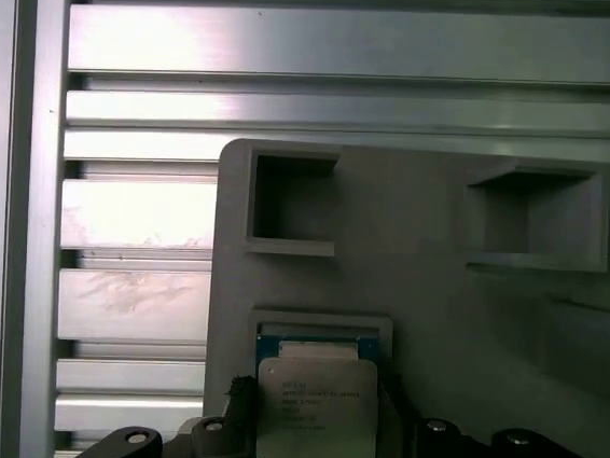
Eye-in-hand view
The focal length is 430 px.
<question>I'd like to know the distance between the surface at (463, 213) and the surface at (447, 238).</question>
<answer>They're about 0.5 in apart.</answer>
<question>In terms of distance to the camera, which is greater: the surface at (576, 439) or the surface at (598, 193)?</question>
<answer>Looks like the surface at (576, 439).</answer>
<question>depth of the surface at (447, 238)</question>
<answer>That's 7.3 in.</answer>
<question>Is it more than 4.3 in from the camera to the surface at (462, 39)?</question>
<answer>yes</answer>
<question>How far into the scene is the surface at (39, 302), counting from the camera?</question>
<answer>The surface at (39, 302) sits about 7.2 in away.</answer>
